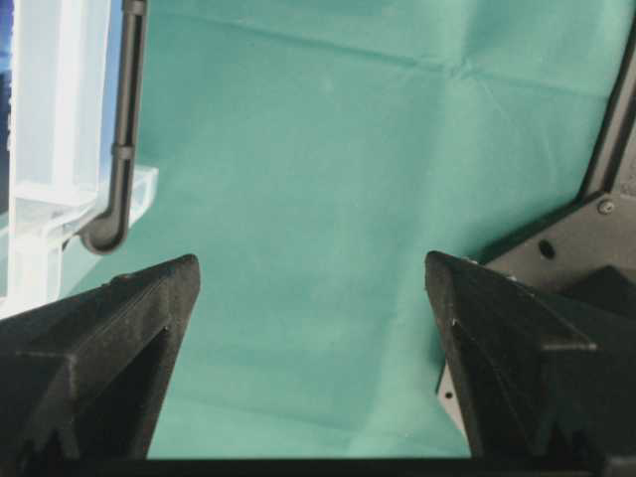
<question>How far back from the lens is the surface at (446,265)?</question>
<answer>~14.1cm</answer>
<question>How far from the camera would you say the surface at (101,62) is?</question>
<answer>~21.8cm</answer>
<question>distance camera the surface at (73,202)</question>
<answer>~22.2cm</answer>
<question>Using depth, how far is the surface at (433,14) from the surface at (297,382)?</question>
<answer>~24.2cm</answer>
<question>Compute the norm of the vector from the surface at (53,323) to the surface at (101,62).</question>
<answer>~14.2cm</answer>
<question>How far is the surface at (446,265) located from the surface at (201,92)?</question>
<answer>~26.5cm</answer>
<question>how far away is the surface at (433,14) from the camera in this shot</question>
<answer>~35.4cm</answer>
